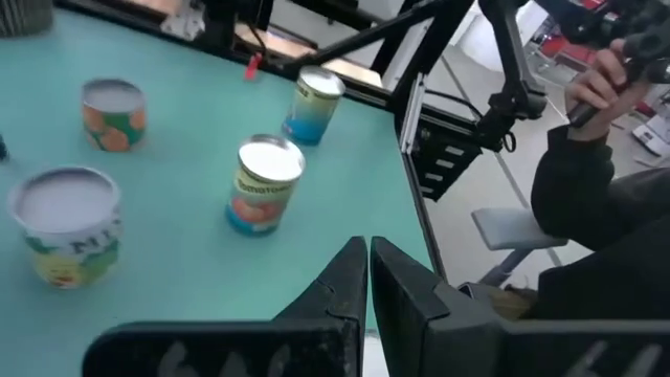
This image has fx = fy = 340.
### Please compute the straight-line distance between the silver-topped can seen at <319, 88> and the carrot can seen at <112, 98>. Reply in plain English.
The distance of the silver-topped can seen at <319, 88> from the carrot can seen at <112, 98> is about 251 millimeters.

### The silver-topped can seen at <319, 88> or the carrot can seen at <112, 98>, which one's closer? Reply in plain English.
Of the carrot can seen at <112, 98> and the silver-topped can seen at <319, 88>, the camera is closer to the carrot can.

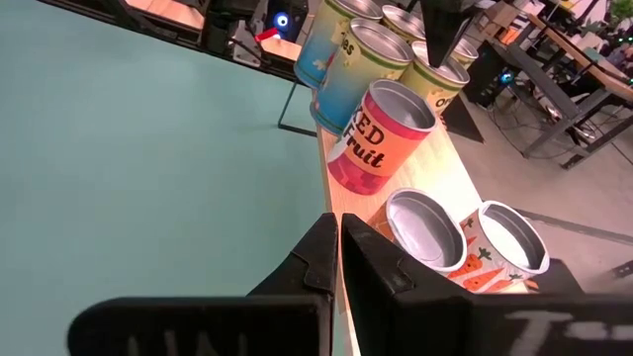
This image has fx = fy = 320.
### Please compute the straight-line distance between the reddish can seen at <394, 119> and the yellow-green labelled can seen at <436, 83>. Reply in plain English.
The distance of the reddish can seen at <394, 119> from the yellow-green labelled can seen at <436, 83> is about 98 millimeters.

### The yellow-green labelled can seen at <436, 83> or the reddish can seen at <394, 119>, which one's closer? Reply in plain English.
Of the reddish can seen at <394, 119> and the yellow-green labelled can seen at <436, 83>, the camera is closer to the reddish can.

